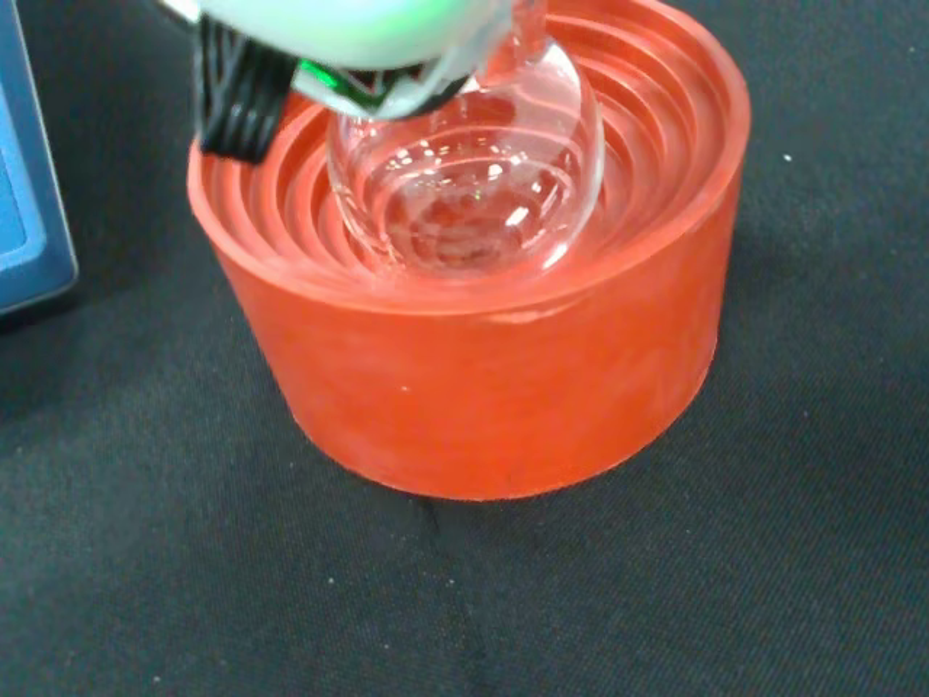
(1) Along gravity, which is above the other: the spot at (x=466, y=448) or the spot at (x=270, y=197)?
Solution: the spot at (x=270, y=197)
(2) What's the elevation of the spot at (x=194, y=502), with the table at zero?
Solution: 0.0 centimetres
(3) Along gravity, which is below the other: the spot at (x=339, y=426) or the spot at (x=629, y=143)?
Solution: the spot at (x=339, y=426)
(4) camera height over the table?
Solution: 13.6 centimetres
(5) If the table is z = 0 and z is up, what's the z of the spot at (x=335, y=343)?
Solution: 4.0 centimetres
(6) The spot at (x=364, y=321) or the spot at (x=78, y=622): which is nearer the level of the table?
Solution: the spot at (x=78, y=622)
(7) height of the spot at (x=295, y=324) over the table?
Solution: 4.1 centimetres
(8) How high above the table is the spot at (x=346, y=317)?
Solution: 4.7 centimetres
